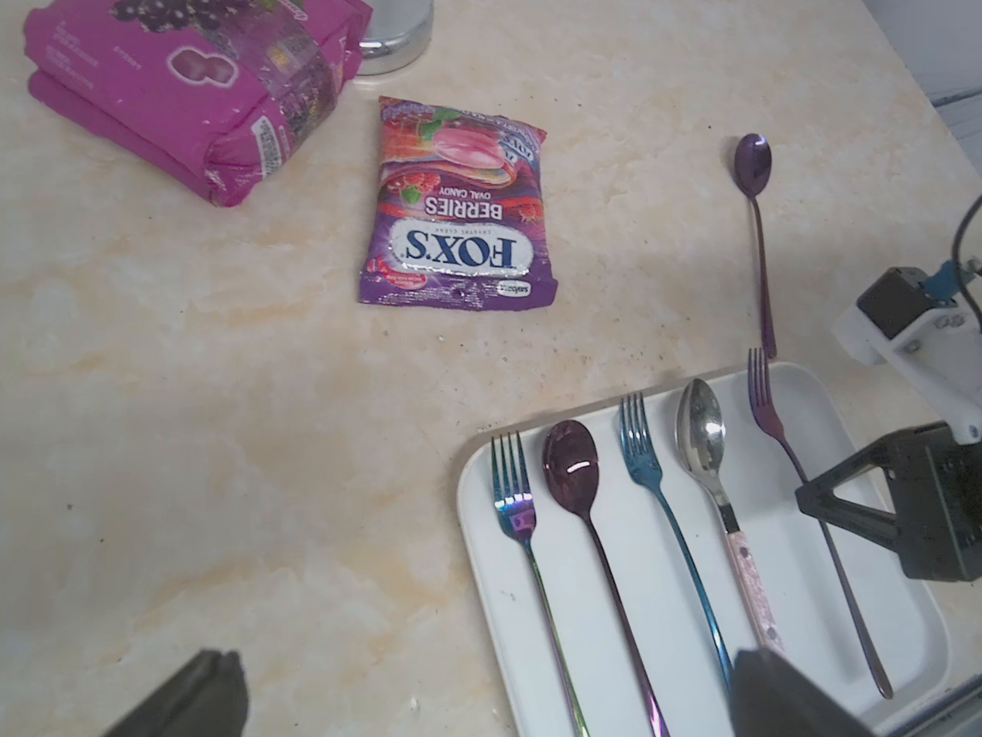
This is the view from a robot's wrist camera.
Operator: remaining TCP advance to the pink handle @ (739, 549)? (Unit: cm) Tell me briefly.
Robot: 17.9 cm ahead.
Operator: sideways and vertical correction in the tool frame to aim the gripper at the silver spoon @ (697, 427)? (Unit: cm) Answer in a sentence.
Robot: It's 15.3 cm to the right and 10.4 cm down in the gripper's frame.
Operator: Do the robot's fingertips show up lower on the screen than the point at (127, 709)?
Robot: No.
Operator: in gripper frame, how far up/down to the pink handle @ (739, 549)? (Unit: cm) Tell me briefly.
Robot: Move 16.1 cm down.
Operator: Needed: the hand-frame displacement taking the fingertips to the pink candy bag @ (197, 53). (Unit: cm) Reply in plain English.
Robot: 15.0 cm to the left, 10.0 cm up and 27.2 cm forward, gripper frame.
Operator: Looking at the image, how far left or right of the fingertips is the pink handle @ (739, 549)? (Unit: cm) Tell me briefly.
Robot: 17.4 cm to the right, more or less.
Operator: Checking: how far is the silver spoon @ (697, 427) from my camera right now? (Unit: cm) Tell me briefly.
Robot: Estimated at 34.1 cm.
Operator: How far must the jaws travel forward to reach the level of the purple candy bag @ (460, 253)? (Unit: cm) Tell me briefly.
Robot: Looks like 26.5 cm.
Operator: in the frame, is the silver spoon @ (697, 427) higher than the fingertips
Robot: Yes.
